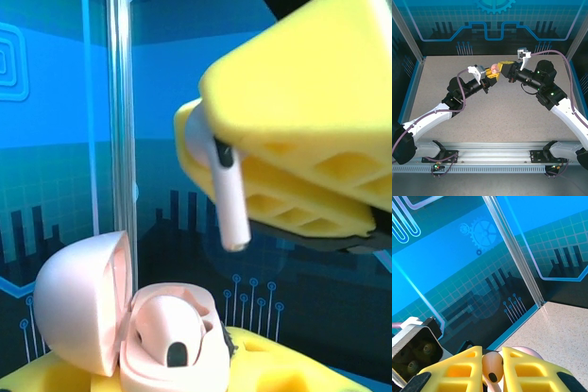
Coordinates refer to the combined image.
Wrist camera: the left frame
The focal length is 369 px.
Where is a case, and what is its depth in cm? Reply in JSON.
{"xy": [170, 368], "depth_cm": 6.6}
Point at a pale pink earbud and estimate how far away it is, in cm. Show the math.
Location: (228, 193)
Endpoints: (197, 107), (246, 244)
Size in pixels = sqrt((246 - 197)**2 + (244 - 107)**2) = 145 px
True size ~ 2.9 cm
Distance from the camera = focal length * true size / size in pixels = 369 * 2.9 / 145 = 7.4 cm
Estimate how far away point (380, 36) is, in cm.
6.2
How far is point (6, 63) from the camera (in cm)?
57.8
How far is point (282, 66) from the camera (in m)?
0.066
